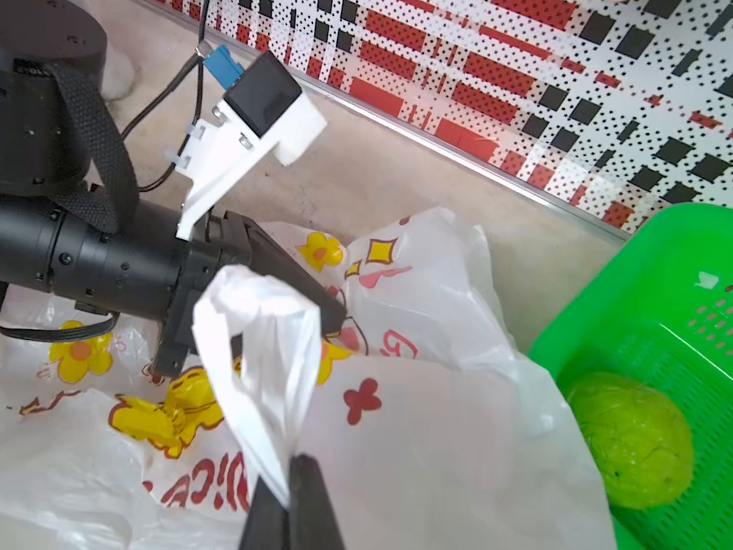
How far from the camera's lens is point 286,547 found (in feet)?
0.23

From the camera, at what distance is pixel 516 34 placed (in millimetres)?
431

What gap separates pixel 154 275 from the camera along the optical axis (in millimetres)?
195

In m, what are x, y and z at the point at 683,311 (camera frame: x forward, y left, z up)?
(0.415, -0.246, -0.025)

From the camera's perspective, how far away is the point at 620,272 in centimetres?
32.5

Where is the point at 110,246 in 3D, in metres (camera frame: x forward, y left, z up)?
(0.186, 0.118, 0.012)

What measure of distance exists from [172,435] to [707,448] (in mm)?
376

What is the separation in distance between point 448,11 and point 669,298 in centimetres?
30.1

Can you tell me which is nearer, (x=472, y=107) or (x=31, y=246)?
(x=31, y=246)

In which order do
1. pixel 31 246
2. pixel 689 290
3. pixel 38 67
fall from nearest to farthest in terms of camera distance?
pixel 38 67
pixel 31 246
pixel 689 290

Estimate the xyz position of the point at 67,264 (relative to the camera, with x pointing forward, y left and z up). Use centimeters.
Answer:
(18.0, 13.6, 0.4)

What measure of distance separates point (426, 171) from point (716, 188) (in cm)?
24.8

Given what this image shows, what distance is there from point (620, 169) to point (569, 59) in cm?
11.7

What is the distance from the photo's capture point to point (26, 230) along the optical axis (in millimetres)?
170

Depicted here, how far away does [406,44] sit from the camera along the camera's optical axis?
0.48 meters

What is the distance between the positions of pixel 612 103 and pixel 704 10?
0.09m

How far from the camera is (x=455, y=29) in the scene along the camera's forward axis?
44.8 cm

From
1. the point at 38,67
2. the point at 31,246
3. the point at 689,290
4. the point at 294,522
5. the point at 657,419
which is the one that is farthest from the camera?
the point at 689,290

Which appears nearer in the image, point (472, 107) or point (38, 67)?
point (38, 67)

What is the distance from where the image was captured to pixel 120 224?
0.18 m

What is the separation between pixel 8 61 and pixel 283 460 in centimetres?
15.3

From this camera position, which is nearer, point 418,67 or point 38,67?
point 38,67

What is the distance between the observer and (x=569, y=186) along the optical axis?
51.4 centimetres
